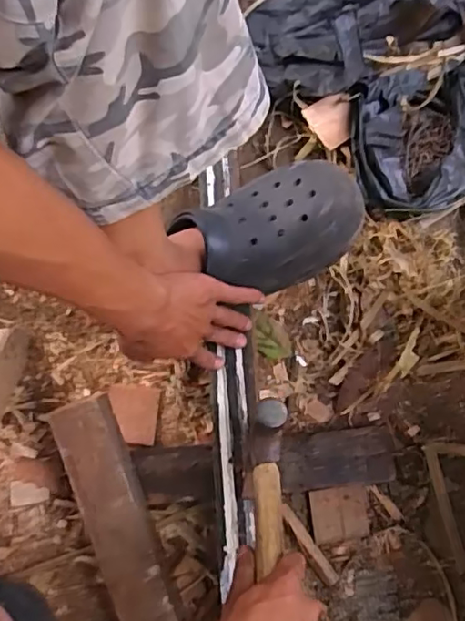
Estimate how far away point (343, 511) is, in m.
0.67
